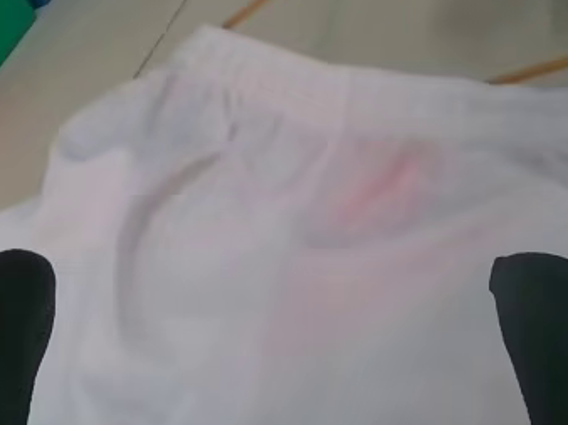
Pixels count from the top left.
> Find the distance between point (x=281, y=338) and point (x=214, y=71). I need it in centimetres.
about 16.1 cm
> Can you tell how far point (x=281, y=338) is from the camera, in centimetres?
about 24.3 cm
> Looking at this photo, what's the depth of point (x=214, y=71), in centimetres?
about 34.5 cm
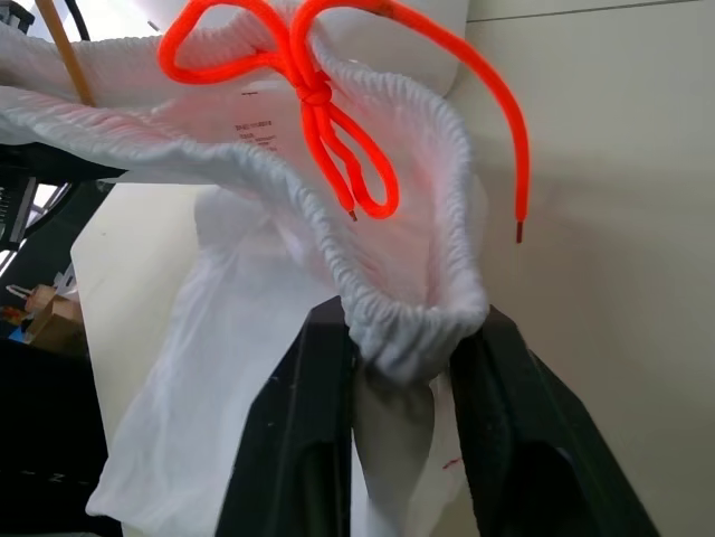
> Find the distance between point (x=598, y=449) and point (x=415, y=312). I need it in centimetres.
about 3.1 cm
> Can you tell how far point (x=412, y=391) is from the camera, in centimetres?
about 7.3 cm
> Looking at this photo, what's the depth of point (x=416, y=134), in centimetres?
about 8.6 cm
